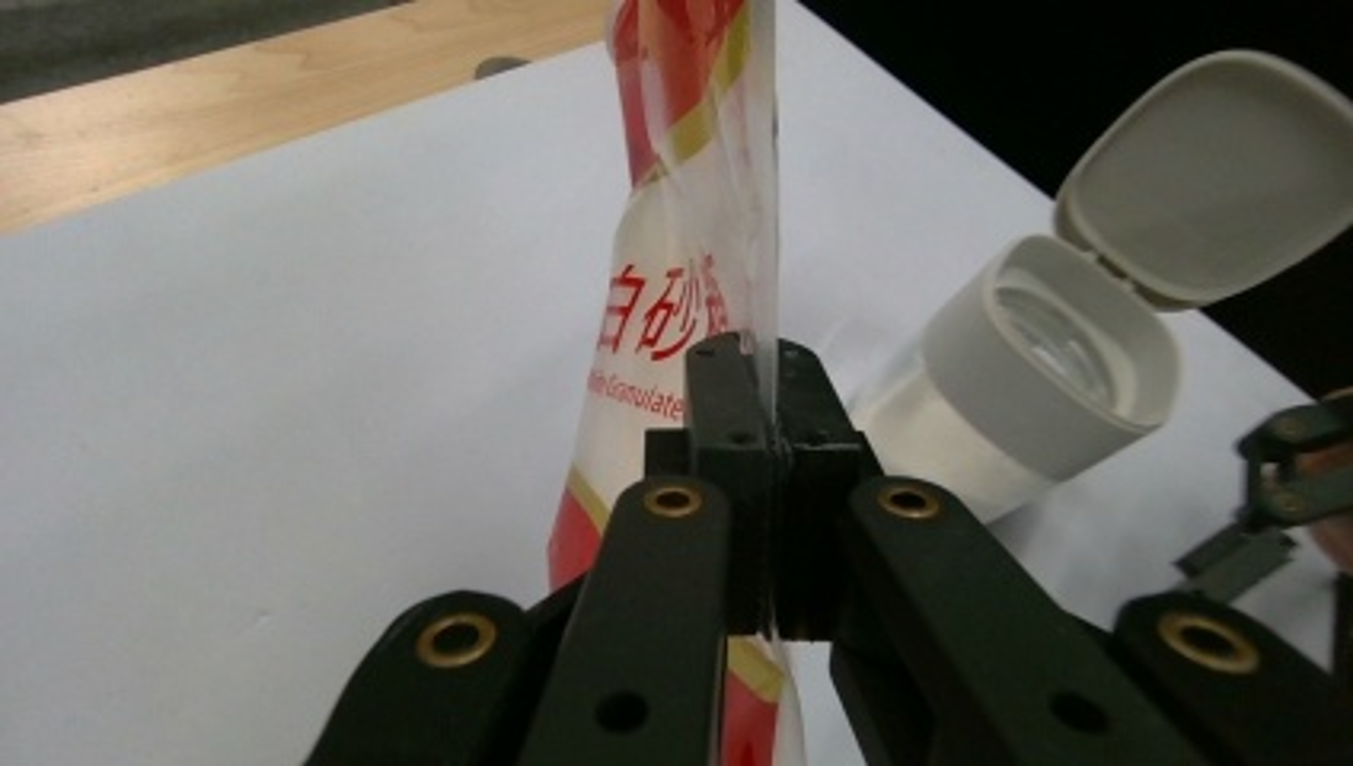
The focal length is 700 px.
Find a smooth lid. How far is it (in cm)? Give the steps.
Position in the image: (1204, 196)
Endpoints: (1137, 104), (1300, 257)
Span in pixels = sqrt((1300 - 1137)^2 + (257 - 104)^2) = 224 px
Actual span: about 7.5 cm
Depth = focal length * actual span / span in pixels = 700 * 7.5 / 224 = 23.4 cm
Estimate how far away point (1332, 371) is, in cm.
98.2
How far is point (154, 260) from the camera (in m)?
0.246
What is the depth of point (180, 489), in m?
0.208
